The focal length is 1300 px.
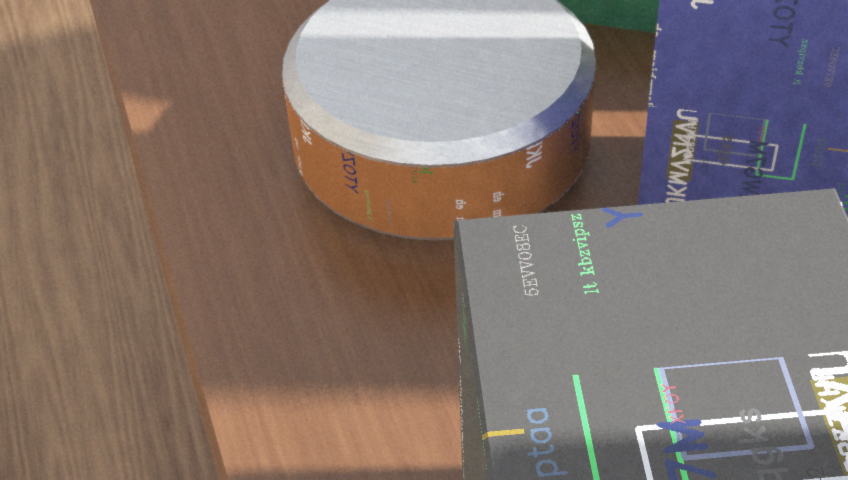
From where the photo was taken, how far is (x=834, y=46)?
0.899 feet

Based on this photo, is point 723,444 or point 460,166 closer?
point 723,444

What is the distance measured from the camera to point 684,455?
0.635 ft

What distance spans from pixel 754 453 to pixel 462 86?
16.6 centimetres

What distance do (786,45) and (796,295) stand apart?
0.08 metres

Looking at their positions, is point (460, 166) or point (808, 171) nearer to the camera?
point (808, 171)

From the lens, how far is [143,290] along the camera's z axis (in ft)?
4.03

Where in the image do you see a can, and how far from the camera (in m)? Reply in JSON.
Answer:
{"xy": [439, 109], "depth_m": 0.331}

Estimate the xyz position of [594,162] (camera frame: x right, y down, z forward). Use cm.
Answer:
(4.8, -2.2, 36.6)

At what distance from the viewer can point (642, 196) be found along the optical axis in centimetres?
31.7

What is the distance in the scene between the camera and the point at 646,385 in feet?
0.67

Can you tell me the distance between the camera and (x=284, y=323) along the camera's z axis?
12.96 inches

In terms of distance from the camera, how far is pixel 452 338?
32.3 centimetres

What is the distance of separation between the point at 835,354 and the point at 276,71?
23.6cm

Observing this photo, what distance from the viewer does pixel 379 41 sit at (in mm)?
352

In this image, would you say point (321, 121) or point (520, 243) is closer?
point (520, 243)

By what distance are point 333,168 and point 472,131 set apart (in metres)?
0.04

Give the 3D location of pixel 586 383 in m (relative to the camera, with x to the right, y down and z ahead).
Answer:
(0.026, 0.023, 0.204)
